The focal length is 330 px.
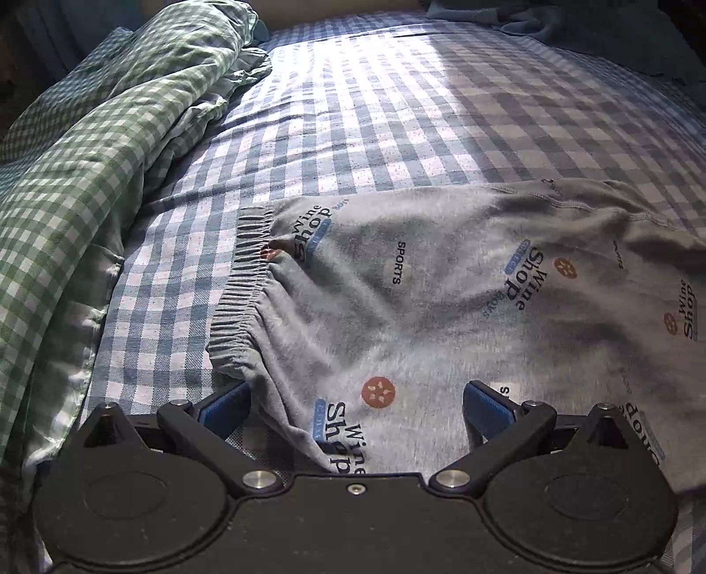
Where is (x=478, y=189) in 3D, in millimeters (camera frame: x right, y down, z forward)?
(86, -81, 213)

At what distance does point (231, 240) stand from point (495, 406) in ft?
0.745

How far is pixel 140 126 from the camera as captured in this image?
0.248 meters

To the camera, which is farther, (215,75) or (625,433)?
(215,75)

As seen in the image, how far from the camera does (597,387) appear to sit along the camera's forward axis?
5.48 inches

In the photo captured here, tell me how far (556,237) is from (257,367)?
0.642ft

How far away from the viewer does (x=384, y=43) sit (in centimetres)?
48.5

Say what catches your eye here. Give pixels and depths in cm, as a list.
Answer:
- rumpled pants (441, 287): 18.1 cm

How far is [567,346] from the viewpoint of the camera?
15.6 centimetres

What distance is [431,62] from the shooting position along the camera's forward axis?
40.6cm

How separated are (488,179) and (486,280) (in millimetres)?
116

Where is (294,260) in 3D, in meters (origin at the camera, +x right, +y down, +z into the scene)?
(-0.037, -0.027, 0.197)

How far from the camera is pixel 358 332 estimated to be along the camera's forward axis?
0.181m

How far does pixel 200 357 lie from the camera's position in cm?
19.9

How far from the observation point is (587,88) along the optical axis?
0.340m

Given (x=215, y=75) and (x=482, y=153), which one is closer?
(x=482, y=153)

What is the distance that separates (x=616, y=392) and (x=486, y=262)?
110 millimetres

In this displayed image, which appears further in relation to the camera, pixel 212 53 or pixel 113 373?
pixel 212 53
